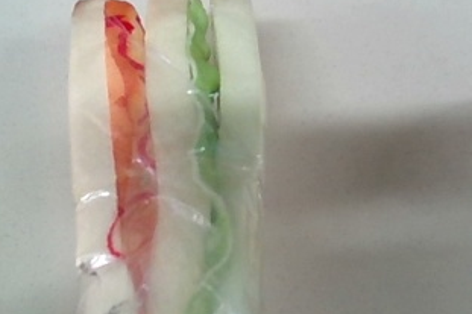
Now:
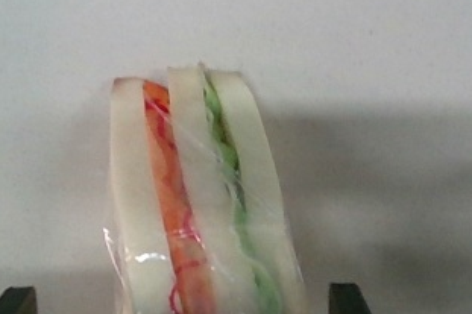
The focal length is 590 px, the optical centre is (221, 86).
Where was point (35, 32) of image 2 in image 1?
[17, 12]
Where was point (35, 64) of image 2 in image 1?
[19, 42]
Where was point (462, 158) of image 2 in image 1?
[422, 103]
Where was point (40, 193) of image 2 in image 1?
[31, 162]
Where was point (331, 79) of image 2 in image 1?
[293, 37]
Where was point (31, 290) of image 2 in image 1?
on the gripper
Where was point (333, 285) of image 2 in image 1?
on the gripper
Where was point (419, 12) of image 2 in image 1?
out of view
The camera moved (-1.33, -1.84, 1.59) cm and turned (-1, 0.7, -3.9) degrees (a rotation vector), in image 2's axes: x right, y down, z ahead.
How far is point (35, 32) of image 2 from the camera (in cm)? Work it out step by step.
Same point in image 1: (17, 12)
Lens distortion: small
With the camera's turn undone = (17, 12) rotated by (1, -0.7, 3.9) degrees = (14, -13)
Parallax in y = -13 − 32 = -45 px
Pixels from centre = -13 − 86 = -99 px
Depth = (focal length × move down − pixels from centre × move ahead) / parallax = (590 × (-1.84) − (-99) × 1.59) / (-45) = (-1085.6 − (-157.41)) / (-45) = -928.19 / (-45) = 20.6 cm
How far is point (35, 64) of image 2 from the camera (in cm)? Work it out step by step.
Same point in image 1: (19, 42)
Lens distortion: small
With the camera's turn undone = (19, 42) rotated by (1, -0.7, 3.9) degrees = (14, 17)
Parallax in y = 17 − 64 = -47 px
Pixels from centre = 17 − 86 = -69 px
Depth = (focal length × move down − pixels from centre × move ahead) / parallax = (590 × (-1.84) − (-69) × 1.59) / (-47) = (-1085.6 − (-109.71)) / (-47) = -975.89 / (-47) = 20.8 cm
